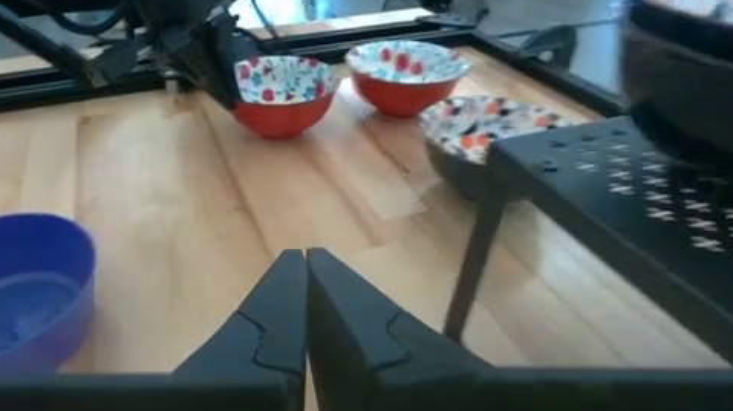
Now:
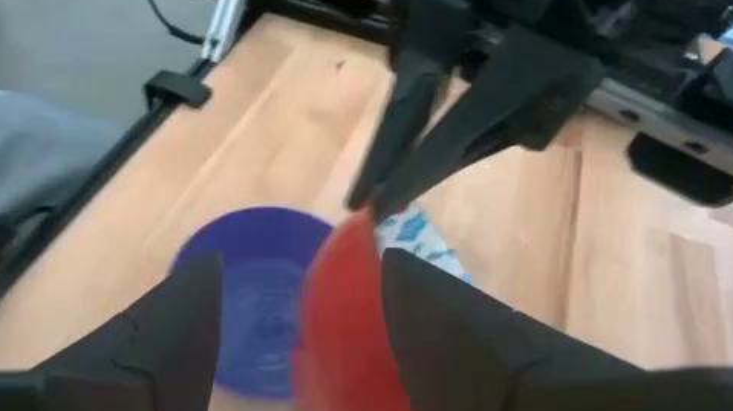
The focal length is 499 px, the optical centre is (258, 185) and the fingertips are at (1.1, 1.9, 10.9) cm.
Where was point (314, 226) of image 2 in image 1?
[21, 223]
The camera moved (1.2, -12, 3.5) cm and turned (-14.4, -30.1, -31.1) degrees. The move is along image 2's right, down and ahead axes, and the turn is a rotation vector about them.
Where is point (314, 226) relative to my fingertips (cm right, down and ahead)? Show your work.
In image 1: (21, 223)
Lens distortion: small
Without the rotation = (21, 223) rotated by (14.4, 30.1, 31.1) degrees = (332, 49)
Disparity in y = 49 - 226 = -177 px
Pixels from centre = 49 - 185 = -136 px
Depth = (focal length * move down - pixels from centre * move ahead) / disparity = (499 * (-12) - (-136) * 3.5) / (-177) = (-5988 - (-476)) / (-177) = -5512 / (-177) = 31.1 cm
Right of the camera = (x - centre x) * depth / focal length = (314 - 258) * 31.1 / 499 = 3.5 cm
Down from the camera = (y - centre y) * depth / focal length = (226 - 185) * 31.1 / 499 = 2.6 cm
From the fingertips = (right, down, depth) - fingertips = (3.5, 2.6, 31.1) - (1.1, 1.9, 10.9) = (2.4, 0.7, 20.2) cm
Between the fingers? no
